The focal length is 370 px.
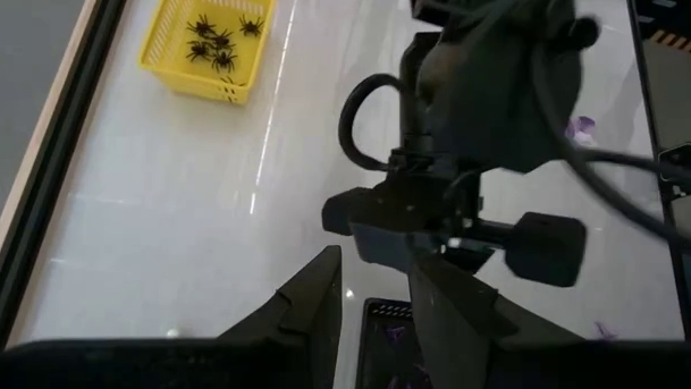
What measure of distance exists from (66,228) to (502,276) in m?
0.463

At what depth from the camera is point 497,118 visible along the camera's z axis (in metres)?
0.163

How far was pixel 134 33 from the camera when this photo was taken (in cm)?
42.6

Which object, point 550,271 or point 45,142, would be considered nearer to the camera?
point 550,271

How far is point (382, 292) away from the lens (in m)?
0.392

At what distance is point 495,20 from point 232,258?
31.6 cm

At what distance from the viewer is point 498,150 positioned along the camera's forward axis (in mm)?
168

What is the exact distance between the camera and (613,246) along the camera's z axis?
1.517ft

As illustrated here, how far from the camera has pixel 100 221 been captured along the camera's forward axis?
0.361m

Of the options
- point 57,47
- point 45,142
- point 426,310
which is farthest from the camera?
point 57,47

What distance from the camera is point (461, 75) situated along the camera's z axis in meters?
0.155

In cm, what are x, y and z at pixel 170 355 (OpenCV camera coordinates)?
(-1.7, 1.5, 3.5)

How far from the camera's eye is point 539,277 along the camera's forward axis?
0.712 ft

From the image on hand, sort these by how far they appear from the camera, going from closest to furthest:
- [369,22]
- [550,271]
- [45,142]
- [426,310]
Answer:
[426,310]
[550,271]
[45,142]
[369,22]

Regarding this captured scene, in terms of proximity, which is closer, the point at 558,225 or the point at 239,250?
the point at 558,225

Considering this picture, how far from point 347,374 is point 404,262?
0.213 meters

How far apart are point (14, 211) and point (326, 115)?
32.6cm

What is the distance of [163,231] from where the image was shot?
14.53 inches

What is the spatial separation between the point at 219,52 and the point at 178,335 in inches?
12.35

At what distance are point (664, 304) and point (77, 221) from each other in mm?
677

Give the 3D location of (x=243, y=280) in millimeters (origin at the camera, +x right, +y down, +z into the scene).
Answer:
(-104, 87, 370)

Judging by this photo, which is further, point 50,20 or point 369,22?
point 50,20

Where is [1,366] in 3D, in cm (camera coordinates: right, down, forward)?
(-3.3, 1.7, 3.5)
